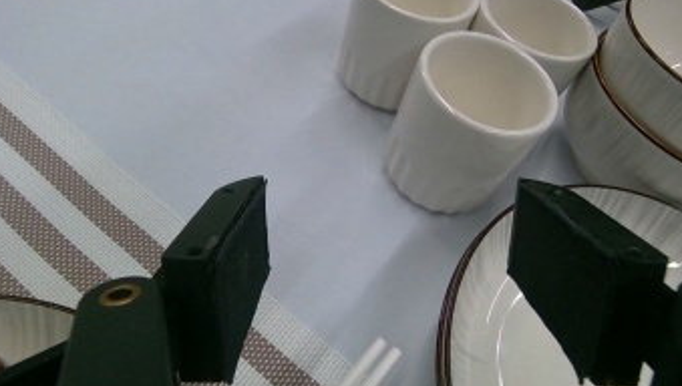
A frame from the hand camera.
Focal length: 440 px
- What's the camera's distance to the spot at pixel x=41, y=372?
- About 6.3 centimeters.
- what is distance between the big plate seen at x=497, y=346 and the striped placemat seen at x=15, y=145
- They're about 23.4 centimeters apart.
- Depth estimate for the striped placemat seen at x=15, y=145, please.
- The striped placemat seen at x=15, y=145 sits about 20.5 centimeters away.
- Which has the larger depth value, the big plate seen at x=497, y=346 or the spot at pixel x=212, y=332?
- The farther one is the big plate seen at x=497, y=346.
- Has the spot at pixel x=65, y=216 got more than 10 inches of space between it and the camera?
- No
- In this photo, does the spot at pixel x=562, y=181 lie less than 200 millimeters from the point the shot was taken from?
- No
